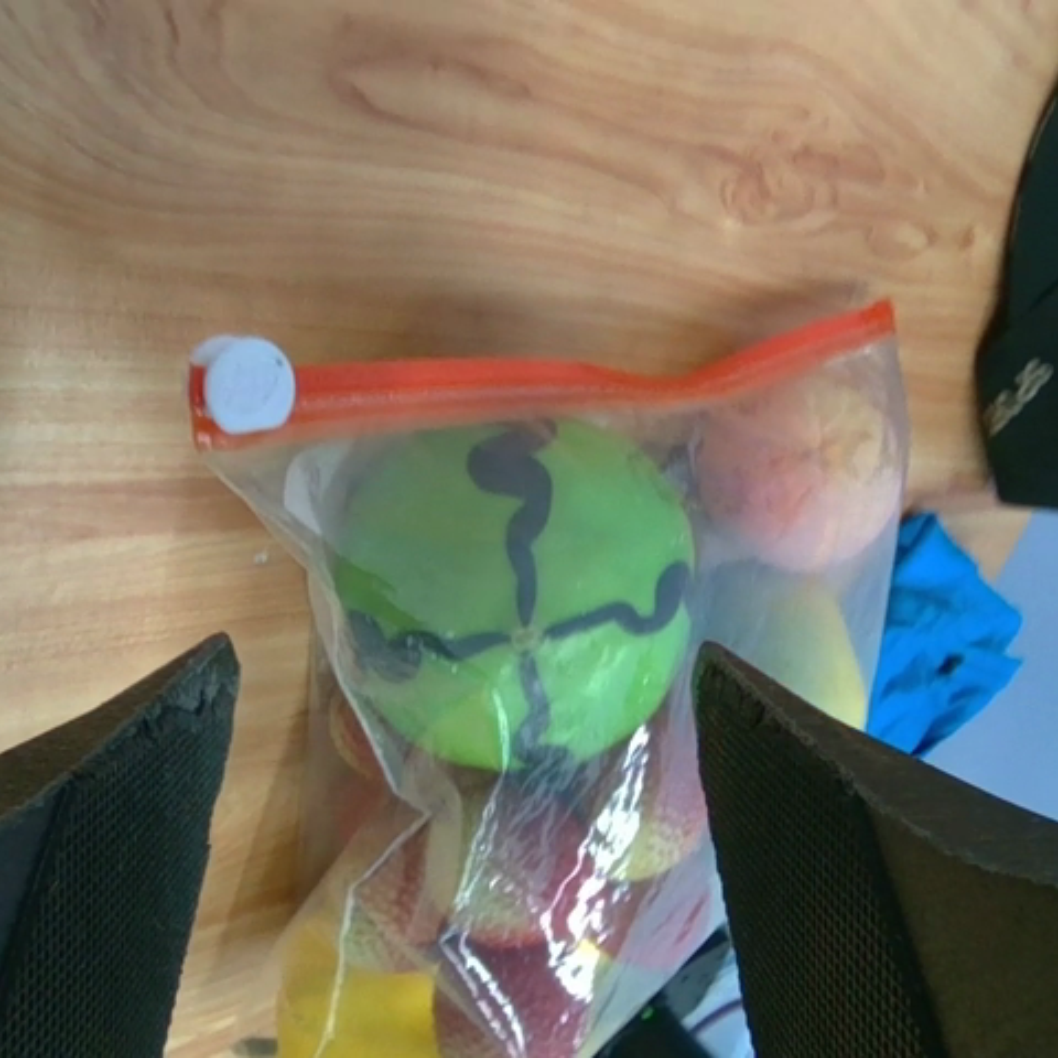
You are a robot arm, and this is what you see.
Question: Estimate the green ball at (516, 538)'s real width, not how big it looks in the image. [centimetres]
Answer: around 7.2 centimetres

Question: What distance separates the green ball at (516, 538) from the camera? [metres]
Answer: around 0.181 metres

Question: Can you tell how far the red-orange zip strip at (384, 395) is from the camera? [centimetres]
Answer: around 17.1 centimetres

